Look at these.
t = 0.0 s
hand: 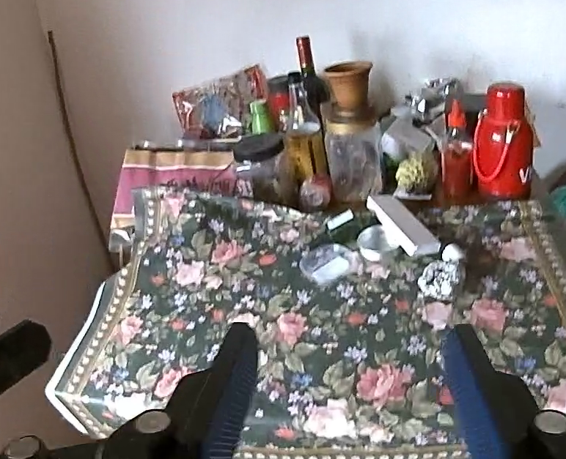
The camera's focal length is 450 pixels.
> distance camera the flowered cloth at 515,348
Roughly 454 mm.
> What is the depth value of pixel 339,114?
745 mm, roughly.
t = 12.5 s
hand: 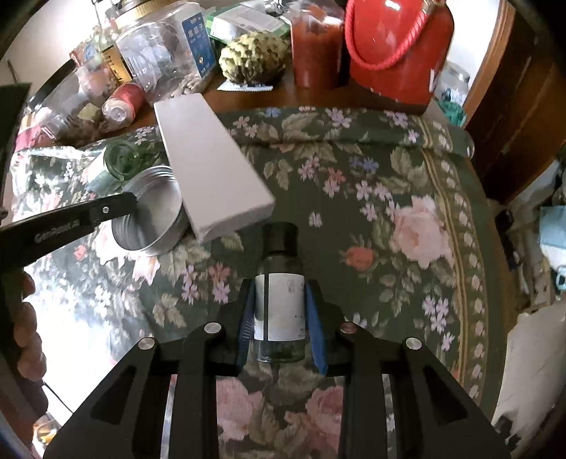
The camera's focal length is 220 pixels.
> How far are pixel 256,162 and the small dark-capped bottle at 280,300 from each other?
Approximately 105 mm.
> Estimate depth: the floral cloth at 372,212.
Roughly 138 mm from the viewpoint.
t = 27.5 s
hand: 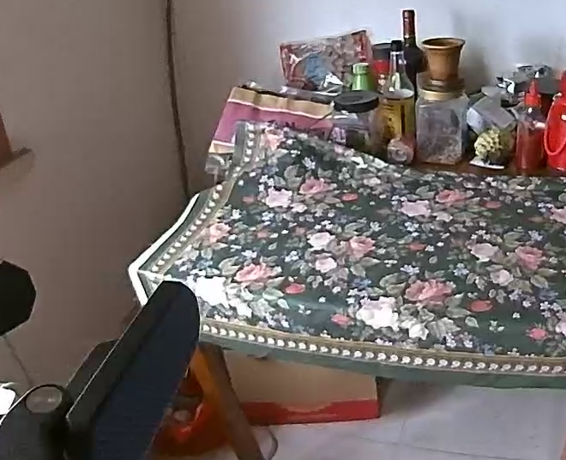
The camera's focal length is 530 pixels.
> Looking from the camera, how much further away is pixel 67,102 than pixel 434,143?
Pixel 67,102 is 174 mm farther back.
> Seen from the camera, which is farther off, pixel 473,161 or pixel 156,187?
Pixel 156,187, it's more distant.
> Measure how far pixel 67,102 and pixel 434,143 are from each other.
Estimated: 852 mm.
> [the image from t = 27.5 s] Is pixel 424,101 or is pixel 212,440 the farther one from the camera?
Pixel 212,440, it's more distant.
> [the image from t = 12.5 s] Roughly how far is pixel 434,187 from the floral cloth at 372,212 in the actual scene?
About 67 mm apart.
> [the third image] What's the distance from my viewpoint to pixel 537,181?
Maybe 860 mm.
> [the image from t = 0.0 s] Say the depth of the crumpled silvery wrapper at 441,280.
Roughly 543 mm from the viewpoint.
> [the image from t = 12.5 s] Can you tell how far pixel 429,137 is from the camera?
Looks like 155 mm.
